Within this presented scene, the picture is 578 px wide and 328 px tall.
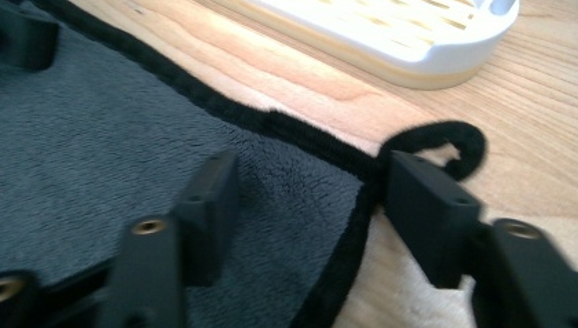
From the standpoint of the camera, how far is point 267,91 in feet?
0.447

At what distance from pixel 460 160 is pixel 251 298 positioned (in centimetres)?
8.1

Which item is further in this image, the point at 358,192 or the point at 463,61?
the point at 463,61

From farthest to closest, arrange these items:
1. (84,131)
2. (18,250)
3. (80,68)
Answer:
(80,68)
(84,131)
(18,250)

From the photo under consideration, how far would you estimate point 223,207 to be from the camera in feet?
0.247

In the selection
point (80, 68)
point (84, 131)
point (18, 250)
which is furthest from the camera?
point (80, 68)

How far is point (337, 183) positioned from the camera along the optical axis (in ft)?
0.308

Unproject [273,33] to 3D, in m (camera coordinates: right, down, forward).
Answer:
(-0.008, -0.067, 0.155)

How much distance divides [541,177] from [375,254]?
7.2cm

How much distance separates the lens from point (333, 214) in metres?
0.089

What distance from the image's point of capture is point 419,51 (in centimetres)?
12.1

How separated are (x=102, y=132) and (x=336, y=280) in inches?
3.90

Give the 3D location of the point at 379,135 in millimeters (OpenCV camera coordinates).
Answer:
(37, -12, 122)

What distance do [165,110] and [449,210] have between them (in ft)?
0.342

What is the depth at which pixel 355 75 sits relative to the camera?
13.8cm

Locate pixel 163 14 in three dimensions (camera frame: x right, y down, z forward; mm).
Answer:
(-71, -84, 167)

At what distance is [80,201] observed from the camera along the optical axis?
0.318 ft

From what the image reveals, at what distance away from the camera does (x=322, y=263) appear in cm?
8.3

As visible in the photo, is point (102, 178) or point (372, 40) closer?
point (102, 178)

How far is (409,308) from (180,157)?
8.9cm

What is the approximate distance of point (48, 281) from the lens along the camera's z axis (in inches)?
3.30

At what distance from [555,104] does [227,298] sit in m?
0.151

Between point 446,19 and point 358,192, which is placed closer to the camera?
point 358,192
